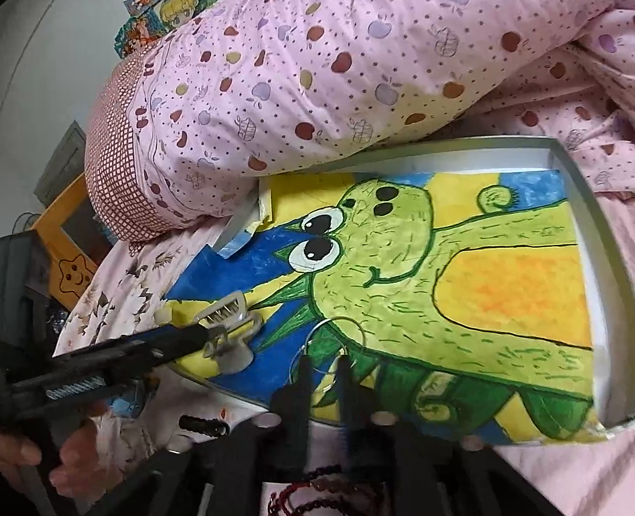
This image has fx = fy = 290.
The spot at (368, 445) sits 6.5 cm from the camera.
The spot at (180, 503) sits 4.0 cm from the camera.
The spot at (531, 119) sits 20.5 cm from the camera.
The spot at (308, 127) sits 23.6 cm from the camera.
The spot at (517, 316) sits 14.5 cm from the camera.
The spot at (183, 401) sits 21.5 cm from the camera.
